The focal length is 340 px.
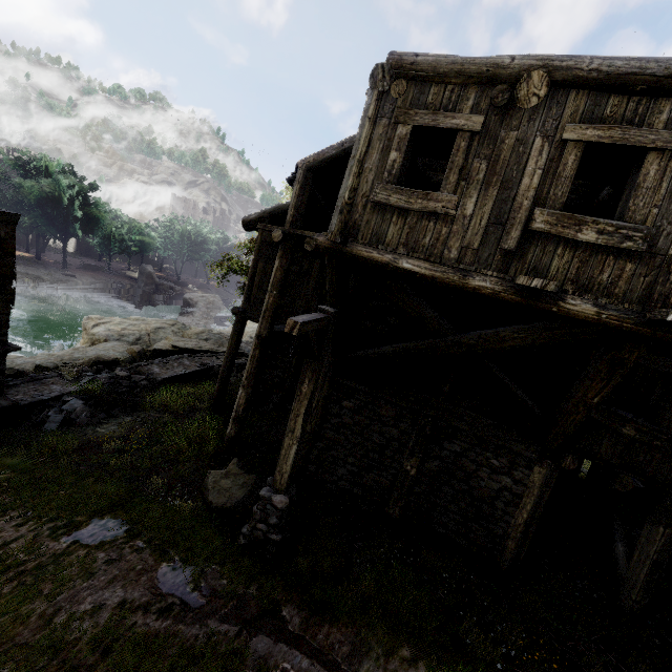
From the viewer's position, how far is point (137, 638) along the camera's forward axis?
14.4 ft

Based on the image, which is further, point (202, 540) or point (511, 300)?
point (202, 540)

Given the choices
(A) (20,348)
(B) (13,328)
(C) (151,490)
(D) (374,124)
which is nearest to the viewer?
(D) (374,124)

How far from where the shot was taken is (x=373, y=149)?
17.9ft

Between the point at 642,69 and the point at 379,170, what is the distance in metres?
3.40

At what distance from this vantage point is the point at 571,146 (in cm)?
448

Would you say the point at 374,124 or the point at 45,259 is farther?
the point at 45,259

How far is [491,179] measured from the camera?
4852 mm

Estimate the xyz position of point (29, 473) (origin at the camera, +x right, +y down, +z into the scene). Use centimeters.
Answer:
(-664, 297, 729)

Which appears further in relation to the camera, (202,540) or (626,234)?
(202,540)

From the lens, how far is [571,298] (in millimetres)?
4496

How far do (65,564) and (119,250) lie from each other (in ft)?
180

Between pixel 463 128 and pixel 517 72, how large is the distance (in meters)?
0.92

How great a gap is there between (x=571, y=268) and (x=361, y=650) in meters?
6.15

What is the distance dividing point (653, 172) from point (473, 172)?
2.12m

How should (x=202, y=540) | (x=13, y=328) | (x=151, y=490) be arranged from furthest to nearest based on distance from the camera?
(x=13, y=328)
(x=151, y=490)
(x=202, y=540)

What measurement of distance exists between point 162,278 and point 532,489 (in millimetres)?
61622

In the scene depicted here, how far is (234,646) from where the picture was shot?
4.49 meters

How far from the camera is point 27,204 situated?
37.9m

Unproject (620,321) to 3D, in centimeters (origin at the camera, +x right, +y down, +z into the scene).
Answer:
(363, -18, 429)

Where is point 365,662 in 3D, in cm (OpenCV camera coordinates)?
(42, 455, 469)

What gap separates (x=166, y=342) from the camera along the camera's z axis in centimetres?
2203

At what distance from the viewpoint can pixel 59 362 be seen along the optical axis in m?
16.6
